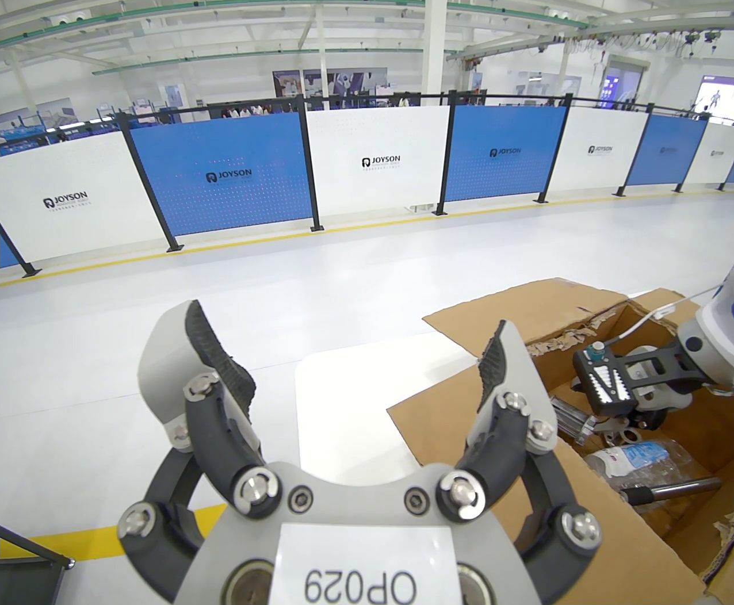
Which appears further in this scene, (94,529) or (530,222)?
(530,222)

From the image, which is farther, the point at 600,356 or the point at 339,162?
the point at 339,162

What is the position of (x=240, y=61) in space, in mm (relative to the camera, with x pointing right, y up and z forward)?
(-3086, 5912, 6401)

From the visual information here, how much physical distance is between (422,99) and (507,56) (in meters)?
8.295

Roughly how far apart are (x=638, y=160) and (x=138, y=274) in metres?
6.125

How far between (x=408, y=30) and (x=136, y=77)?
6.910 metres

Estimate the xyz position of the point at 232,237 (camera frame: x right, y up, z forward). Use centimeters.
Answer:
(-139.0, 67.5, 277.3)

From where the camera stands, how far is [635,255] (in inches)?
94.72

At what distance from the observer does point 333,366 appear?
524mm

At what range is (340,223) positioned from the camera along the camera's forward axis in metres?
2.942

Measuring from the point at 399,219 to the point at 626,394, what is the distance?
3.046m

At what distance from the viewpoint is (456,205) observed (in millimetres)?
3336

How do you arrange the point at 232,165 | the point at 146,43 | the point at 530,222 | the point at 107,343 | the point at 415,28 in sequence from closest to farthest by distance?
the point at 107,343 → the point at 232,165 → the point at 530,222 → the point at 146,43 → the point at 415,28

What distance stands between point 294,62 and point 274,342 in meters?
8.373

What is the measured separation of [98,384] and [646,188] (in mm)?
6808

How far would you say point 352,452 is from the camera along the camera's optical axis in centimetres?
38.8

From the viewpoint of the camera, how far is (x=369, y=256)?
2364mm

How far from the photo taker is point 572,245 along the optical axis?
2551mm

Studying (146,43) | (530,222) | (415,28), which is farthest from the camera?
(415,28)

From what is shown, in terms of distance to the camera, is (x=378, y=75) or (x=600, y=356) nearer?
(x=600, y=356)

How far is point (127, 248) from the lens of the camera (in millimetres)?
2479

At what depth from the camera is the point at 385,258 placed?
234.4 centimetres

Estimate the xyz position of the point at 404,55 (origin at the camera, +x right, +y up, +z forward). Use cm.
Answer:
(105.2, 686.3, 749.0)
